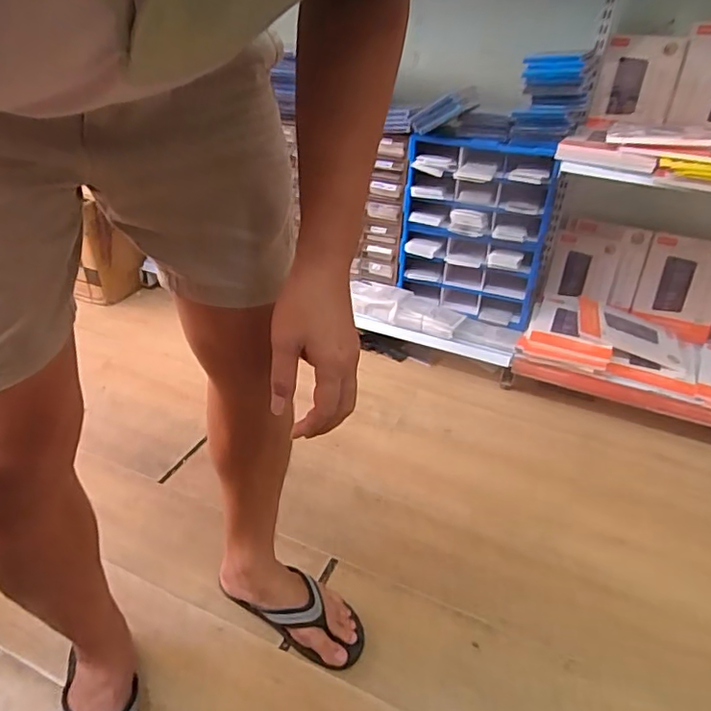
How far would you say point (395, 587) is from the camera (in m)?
0.991

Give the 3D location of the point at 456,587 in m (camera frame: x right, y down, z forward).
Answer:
(0.180, 0.412, 0.994)

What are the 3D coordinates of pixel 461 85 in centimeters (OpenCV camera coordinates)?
(26.2, -66.4, 137.9)

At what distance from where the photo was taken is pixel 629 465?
1.253 m

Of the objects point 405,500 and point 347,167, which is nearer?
point 347,167

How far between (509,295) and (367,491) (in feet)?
2.238

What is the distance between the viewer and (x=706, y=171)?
108.7 cm

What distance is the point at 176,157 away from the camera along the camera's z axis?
20.53 inches

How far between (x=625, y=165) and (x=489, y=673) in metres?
0.992

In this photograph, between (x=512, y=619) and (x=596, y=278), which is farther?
(x=596, y=278)

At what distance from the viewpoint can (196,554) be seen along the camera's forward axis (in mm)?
1040

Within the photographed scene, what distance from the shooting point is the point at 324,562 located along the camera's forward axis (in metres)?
1.024

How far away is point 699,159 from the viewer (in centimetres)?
108.2

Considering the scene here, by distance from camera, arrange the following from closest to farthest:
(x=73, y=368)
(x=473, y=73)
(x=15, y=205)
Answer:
(x=15, y=205) < (x=73, y=368) < (x=473, y=73)

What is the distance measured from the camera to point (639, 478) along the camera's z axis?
120.9 centimetres

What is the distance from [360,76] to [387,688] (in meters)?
0.832

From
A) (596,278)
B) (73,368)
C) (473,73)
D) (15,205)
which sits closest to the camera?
(15,205)

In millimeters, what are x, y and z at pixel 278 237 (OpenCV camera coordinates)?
(-86, -131, 622)

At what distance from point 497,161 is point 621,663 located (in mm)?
1060

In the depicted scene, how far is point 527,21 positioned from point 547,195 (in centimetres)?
40.2

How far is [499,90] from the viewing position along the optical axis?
1.358 metres

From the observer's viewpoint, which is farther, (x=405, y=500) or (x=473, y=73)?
(x=473, y=73)

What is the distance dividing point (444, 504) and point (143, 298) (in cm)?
118.7
